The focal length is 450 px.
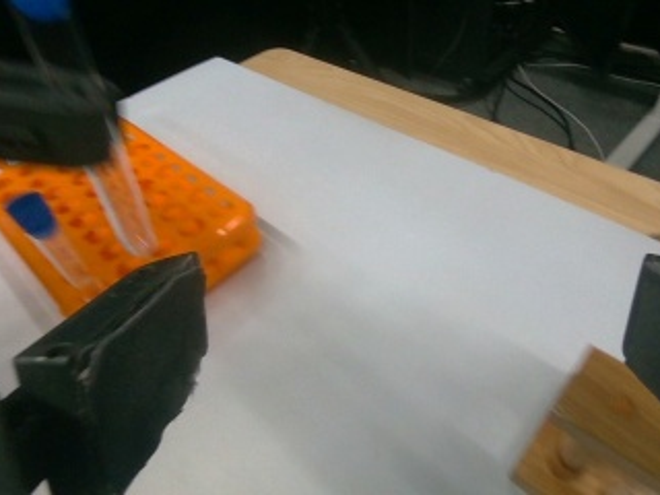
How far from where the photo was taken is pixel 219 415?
0.853 feet

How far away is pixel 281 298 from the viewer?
312 mm

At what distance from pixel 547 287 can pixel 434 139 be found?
0.219 meters

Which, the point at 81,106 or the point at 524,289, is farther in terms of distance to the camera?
the point at 524,289

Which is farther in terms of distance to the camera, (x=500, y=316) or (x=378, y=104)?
(x=378, y=104)

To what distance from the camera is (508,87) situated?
5.484 feet

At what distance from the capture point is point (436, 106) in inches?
19.50

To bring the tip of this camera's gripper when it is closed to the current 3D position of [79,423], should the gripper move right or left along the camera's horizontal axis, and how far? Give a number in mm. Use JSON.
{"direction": "left", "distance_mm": 50}

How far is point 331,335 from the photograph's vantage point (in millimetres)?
286

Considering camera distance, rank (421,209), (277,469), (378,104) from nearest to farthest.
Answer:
1. (277,469)
2. (421,209)
3. (378,104)

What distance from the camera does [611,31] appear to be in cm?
133.5

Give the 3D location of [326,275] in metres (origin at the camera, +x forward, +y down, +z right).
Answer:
(0.320, 0.020, -0.001)

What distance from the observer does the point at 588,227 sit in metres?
0.320

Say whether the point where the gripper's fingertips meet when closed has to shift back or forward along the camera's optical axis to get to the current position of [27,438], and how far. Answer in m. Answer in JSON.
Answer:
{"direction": "back", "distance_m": 0.053}

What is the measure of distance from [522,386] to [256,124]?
35.6 cm

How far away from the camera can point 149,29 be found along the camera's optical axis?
44.76 inches

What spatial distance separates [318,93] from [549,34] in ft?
5.919

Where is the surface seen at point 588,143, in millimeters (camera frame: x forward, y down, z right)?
(1393, -341, 847)

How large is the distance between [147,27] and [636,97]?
1.610 m

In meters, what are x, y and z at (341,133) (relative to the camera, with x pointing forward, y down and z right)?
(0.442, -0.113, 0.012)

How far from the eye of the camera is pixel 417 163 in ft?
1.295

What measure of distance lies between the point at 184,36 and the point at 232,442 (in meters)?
1.224

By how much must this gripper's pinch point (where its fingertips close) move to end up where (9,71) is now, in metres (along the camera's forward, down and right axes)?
(0.048, -0.066, -0.126)

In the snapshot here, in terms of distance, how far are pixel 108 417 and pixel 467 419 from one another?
21.7cm

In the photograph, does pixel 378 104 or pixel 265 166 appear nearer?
pixel 265 166

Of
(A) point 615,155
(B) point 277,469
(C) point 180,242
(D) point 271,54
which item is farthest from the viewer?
(A) point 615,155

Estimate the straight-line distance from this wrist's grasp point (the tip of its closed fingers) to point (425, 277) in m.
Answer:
0.203
